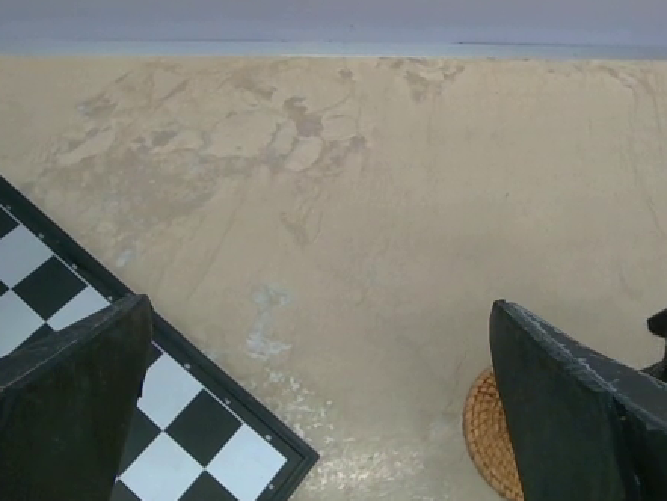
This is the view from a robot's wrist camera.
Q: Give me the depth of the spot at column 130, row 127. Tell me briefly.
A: The distance from the camera to the spot at column 130, row 127 is 49.8 centimetres.
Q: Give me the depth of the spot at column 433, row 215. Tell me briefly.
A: The distance from the camera to the spot at column 433, row 215 is 50.0 centimetres.
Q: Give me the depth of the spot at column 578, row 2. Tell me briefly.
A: The distance from the camera to the spot at column 578, row 2 is 58.8 centimetres.
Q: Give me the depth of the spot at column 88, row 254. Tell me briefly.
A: The distance from the camera to the spot at column 88, row 254 is 42.0 centimetres.
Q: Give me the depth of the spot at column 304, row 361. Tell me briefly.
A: The distance from the camera to the spot at column 304, row 361 is 42.9 centimetres.
